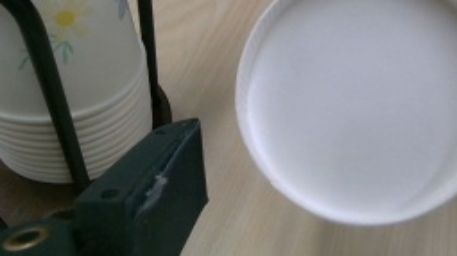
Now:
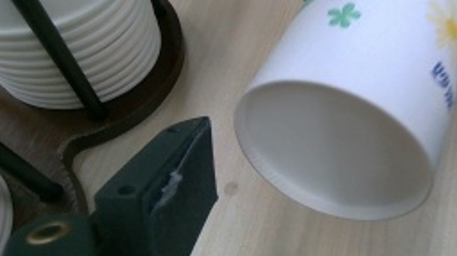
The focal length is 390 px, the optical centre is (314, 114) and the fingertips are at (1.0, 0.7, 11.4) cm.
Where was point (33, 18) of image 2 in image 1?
[56, 110]
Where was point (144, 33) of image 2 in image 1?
[140, 124]
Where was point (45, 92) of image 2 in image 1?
[41, 167]
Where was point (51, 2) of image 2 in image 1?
[74, 99]
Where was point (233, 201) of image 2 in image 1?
out of view
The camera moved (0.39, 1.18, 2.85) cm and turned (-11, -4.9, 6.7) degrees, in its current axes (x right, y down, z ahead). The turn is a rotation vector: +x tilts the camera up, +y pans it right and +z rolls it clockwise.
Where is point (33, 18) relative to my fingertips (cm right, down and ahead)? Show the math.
In image 1: (56, 110)
Lens distortion: small
With the camera's turn undone = (56, 110) rotated by (11, 4.9, -6.7) degrees = (96, 64)
Disparity in x = 96 - 33 = 63 px
Pixels from centre = 96 - 314 = -218 px
Depth = (focal length * move right - pixels from centre * move ahead) / disparity = (390 * 0.39 - (-218) * 2.85) / 63 = (152.1 - (-621.3)) / 63 = 773.4 / 63 = 12.3 cm
Right of the camera: about -9.0 cm
Down from the camera: about -3.1 cm
Offset = (right, down, depth) - fingertips = (-9.0, -3.1, 12.3) - (1.0, 0.7, 11.4) = (-10.0, -3.8, 0.9) cm
Between the fingers? no
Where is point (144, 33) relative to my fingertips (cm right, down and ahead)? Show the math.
In image 1: (140, 124)
Lens distortion: small
With the camera's turn undone = (140, 124) rotated by (11, 4.9, -6.7) degrees = (175, 68)
Disparity in y = 68 - 33 = 35 px
Pixels from centre = 68 - 114 = -46 px
Depth = (focal length * move down - pixels from centre * move ahead) / disparity = (390 * 1.18 - (-46) * 2.85) / 35 = (460.2 - (-131.1)) / 35 = 591.3 / 35 = 16.9 cm
Right of the camera = (x - centre x) * depth / focal length = (144 - 314) * 16.9 / 390 = -7.4 cm
Down from the camera = (y - centre y) * depth / focal length = (33 - 114) * 16.9 / 390 = -3.5 cm
Offset = (right, down, depth) - fingertips = (-7.4, -3.5, 16.9) - (1.0, 0.7, 11.4) = (-8.4, -4.2, 5.5) cm
Between the fingers? no
